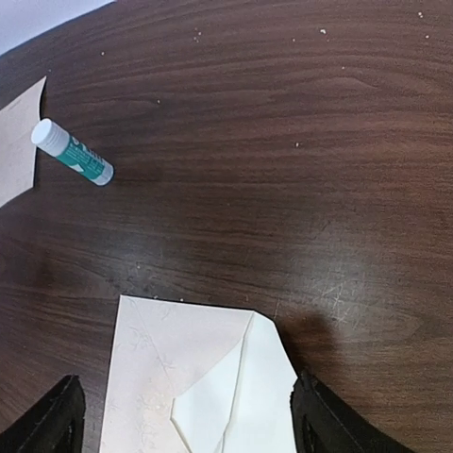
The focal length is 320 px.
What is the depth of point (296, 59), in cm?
25.5
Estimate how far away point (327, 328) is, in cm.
18.7
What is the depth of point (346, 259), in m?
0.195
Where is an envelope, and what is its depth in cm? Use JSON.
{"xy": [202, 377], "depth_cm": 21.1}
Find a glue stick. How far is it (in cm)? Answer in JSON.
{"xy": [49, 136], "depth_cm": 22.9}
